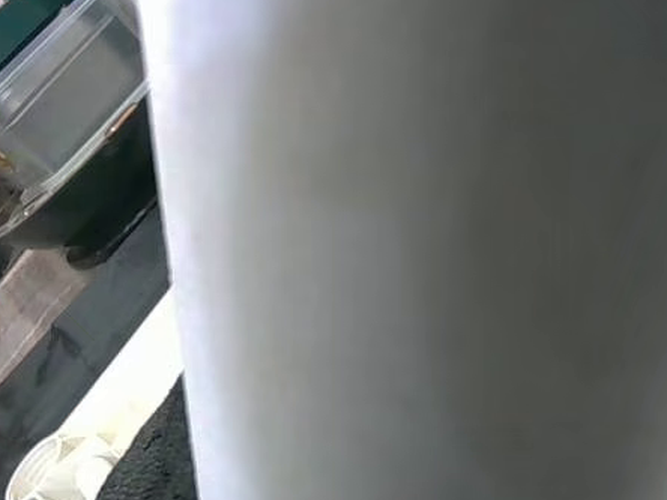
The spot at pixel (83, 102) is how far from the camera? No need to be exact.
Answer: 87 centimetres.
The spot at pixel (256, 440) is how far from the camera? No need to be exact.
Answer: 5 centimetres.
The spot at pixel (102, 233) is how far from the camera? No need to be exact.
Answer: 94 centimetres.
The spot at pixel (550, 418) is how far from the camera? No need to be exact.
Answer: 5 centimetres.
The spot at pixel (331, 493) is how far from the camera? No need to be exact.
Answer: 5 centimetres.
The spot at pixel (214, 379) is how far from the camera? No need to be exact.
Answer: 6 centimetres.
